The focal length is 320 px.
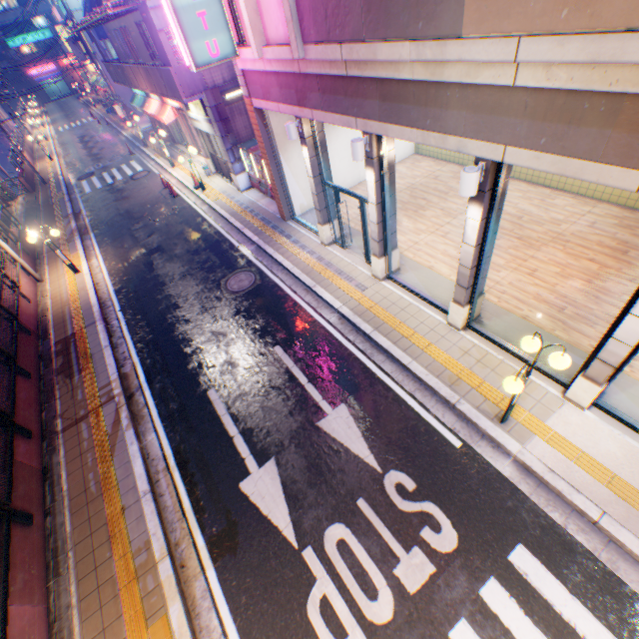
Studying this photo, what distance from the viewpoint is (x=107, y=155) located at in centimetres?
2780

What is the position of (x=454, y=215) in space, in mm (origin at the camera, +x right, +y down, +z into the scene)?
(4922, -3796, 11625)

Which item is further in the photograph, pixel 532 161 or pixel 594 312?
pixel 594 312

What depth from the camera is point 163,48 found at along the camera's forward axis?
1218 centimetres

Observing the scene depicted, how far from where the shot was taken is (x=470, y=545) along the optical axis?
17.8 feet

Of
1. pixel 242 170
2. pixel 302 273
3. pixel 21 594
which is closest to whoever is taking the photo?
pixel 21 594

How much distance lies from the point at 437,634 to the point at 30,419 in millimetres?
10164

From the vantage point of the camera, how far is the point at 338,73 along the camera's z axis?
259 inches

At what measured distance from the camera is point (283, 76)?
8367 millimetres

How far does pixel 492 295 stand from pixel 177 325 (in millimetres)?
9769

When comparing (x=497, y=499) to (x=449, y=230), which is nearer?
(x=497, y=499)

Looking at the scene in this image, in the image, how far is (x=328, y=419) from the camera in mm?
7445

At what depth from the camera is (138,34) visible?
57.9 feet

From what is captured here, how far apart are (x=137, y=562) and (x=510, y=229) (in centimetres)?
1310

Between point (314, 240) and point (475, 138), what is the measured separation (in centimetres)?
763

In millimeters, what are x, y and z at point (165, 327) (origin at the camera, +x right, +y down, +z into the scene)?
(-5202, 286, 10773)

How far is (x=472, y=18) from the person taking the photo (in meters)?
4.11

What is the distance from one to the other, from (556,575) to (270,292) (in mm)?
9475

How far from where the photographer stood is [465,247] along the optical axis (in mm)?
6547

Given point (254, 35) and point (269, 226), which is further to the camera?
point (269, 226)

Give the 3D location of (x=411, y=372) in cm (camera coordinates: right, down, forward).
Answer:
(224, 130, 776)

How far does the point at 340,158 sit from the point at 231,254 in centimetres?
615

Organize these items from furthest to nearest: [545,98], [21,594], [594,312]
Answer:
[594,312] → [21,594] → [545,98]
